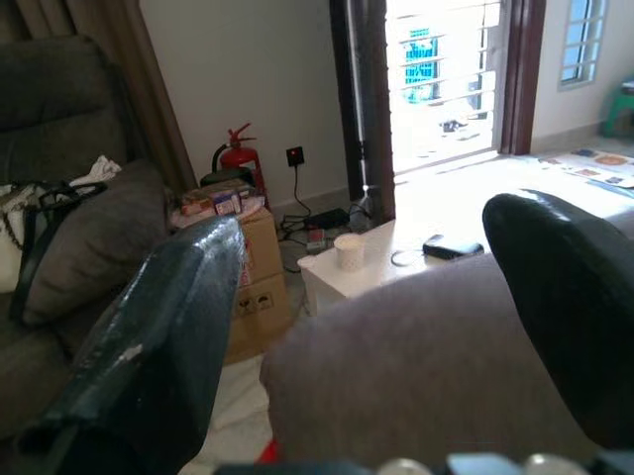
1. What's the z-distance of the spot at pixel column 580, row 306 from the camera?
6.9 cm
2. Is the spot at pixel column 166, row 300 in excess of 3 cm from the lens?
Yep
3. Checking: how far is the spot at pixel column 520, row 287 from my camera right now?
9.1 cm
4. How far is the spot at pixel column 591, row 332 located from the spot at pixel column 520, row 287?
2.4 cm
